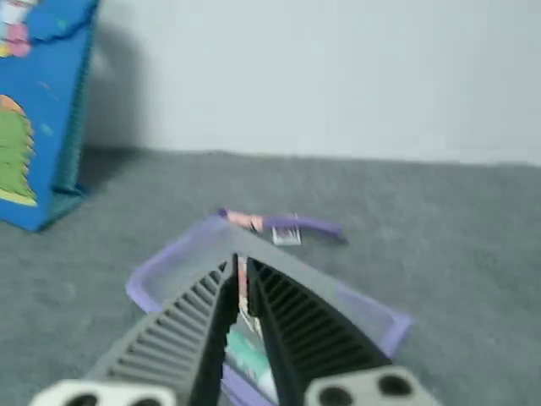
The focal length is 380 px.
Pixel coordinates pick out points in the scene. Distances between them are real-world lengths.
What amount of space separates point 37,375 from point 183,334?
271 millimetres

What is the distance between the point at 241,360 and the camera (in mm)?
282

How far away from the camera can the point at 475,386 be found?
0.938 ft

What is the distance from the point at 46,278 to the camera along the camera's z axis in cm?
36.2

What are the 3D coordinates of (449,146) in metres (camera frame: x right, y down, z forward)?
(0.253, -0.080, 0.538)

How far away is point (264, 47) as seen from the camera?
18.50 inches

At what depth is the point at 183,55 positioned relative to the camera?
1.575ft

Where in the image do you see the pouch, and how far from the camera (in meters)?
(169,271), 0.371 meters

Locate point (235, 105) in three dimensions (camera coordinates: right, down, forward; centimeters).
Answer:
(-4.5, -13.2, 51.5)

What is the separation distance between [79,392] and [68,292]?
0.321 meters

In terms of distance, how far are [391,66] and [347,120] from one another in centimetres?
8.6

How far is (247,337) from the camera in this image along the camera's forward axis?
314mm

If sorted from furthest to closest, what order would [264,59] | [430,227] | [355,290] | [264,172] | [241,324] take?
[264,172]
[264,59]
[430,227]
[355,290]
[241,324]

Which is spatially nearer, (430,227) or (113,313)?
(113,313)

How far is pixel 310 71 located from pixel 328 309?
0.430 meters

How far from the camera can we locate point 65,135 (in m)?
0.405

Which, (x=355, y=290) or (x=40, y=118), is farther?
(x=40, y=118)

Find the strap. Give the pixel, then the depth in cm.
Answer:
[292, 225], 43.1 cm

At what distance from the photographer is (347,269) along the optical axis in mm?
378
